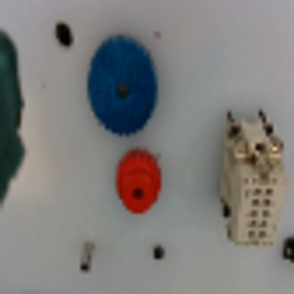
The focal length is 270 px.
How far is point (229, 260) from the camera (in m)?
0.400
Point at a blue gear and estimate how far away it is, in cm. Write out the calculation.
Location: (124, 82)
Edges: (89, 85), (155, 85)
Size in the image = 155 - 89 = 66 px
Real size ≈ 8.1 cm
Depth = focal length × real size / size in the image = 270 × 8.1 / 66 = 33.1 cm
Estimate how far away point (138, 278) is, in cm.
42.3
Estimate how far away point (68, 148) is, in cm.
36.2
